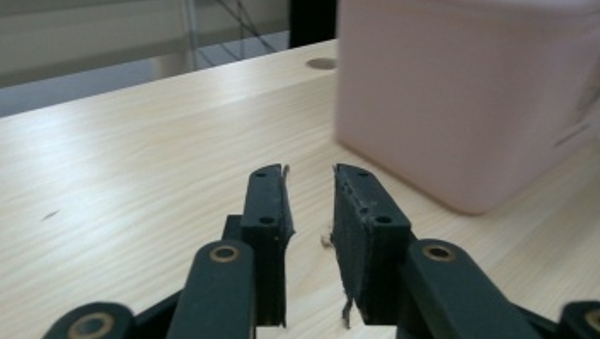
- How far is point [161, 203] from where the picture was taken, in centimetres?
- 25.4 cm
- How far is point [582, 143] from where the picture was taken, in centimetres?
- 30.6 cm
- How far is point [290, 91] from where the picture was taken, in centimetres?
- 42.8 cm
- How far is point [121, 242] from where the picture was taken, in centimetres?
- 22.1 cm
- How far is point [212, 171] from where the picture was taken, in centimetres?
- 29.0 cm
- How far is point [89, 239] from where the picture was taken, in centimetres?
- 22.2 cm
